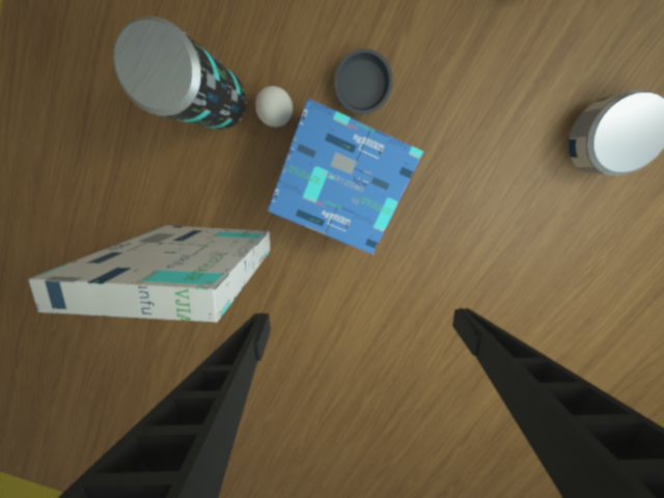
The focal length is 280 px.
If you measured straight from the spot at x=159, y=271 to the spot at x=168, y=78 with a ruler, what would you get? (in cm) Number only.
14.9

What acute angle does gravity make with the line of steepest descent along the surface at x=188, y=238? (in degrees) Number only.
0

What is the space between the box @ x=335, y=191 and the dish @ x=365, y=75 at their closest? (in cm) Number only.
1.3

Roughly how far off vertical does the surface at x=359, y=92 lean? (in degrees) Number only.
90

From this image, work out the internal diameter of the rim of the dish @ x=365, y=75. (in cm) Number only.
5.6

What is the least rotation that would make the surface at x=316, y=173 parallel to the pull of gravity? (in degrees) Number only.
90

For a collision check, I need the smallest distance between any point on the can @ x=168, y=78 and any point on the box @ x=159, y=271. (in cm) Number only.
12.0

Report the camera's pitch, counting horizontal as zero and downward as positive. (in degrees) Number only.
72

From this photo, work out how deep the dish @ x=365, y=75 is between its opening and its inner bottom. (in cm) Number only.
1.0

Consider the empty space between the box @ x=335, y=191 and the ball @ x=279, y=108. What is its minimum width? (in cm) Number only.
1.8

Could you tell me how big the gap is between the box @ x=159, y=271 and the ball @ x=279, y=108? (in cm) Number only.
12.6

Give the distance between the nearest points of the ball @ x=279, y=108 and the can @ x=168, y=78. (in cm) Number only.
1.6

